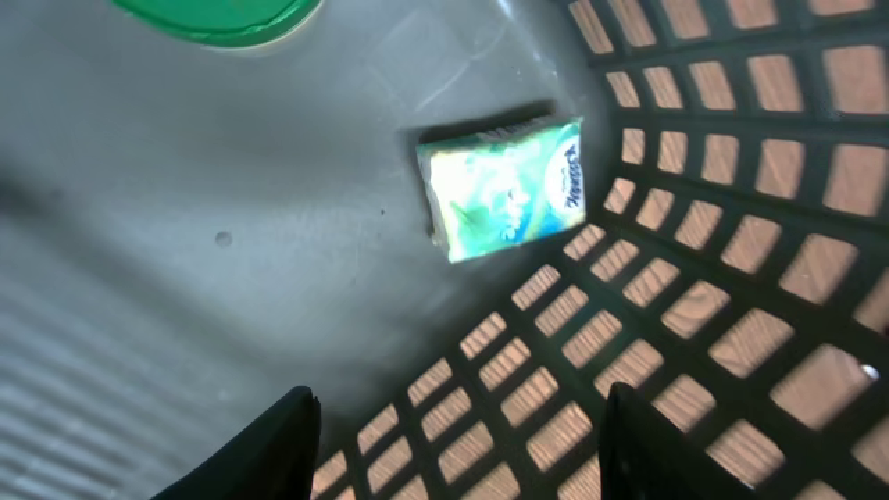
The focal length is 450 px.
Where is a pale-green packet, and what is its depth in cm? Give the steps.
Position in the image: (504, 172)
Edge pixels: (431, 205), (581, 172)
Size in pixels = sqrt((581 - 431)^2 + (205 - 172)^2) = 154 px
Real size ≈ 7.0 cm
Distance = focal length * real size / size in pixels = 450 * 7.0 / 154 = 20.5 cm
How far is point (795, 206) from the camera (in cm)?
15.2
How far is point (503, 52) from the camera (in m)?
0.20
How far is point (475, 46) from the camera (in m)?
0.20
